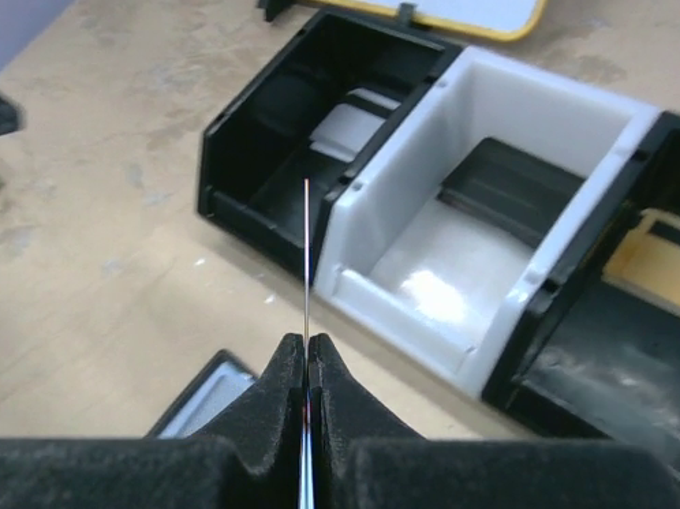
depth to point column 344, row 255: 13 inches.
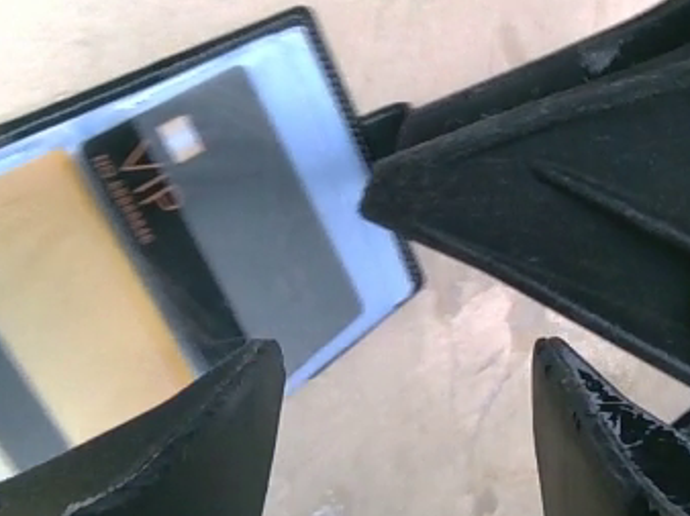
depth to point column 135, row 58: 9 inches.
